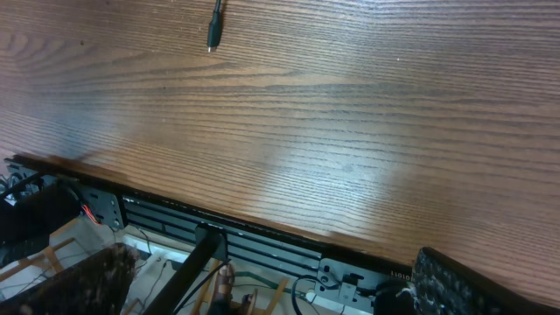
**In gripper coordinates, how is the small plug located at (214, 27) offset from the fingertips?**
Left: 0.063 m, up: 0.071 m, forward: 0.232 m

